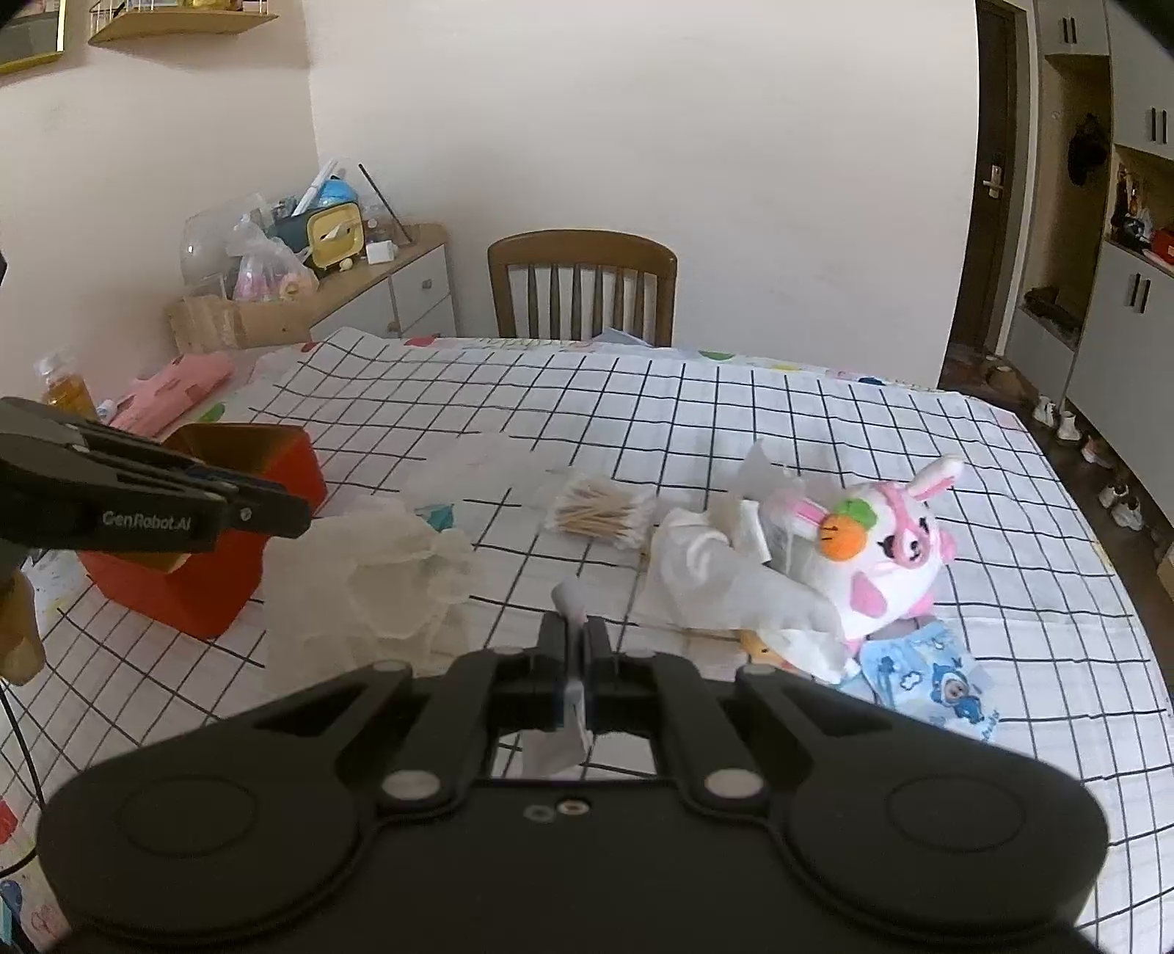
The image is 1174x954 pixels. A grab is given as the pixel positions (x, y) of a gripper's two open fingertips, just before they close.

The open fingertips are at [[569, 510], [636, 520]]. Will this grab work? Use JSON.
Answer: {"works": false, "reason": "too_narrow"}

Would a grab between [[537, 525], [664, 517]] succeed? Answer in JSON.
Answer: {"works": true}

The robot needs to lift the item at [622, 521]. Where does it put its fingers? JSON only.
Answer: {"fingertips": [[547, 500], [666, 525]]}

